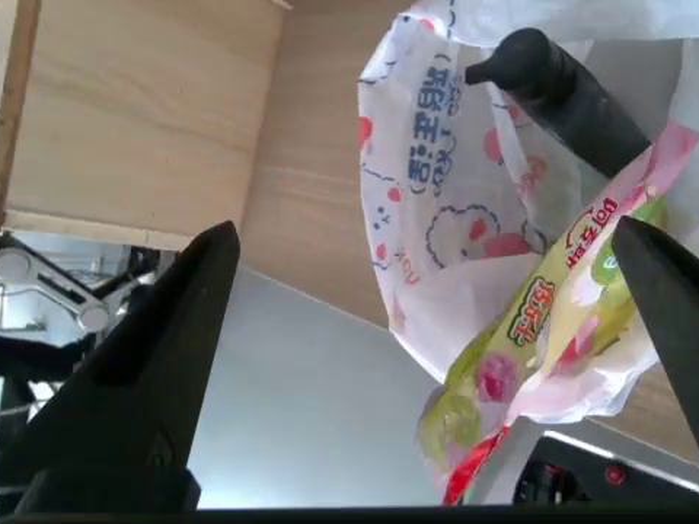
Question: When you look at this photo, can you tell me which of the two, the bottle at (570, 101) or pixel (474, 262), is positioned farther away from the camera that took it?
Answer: Pixel (474, 262).

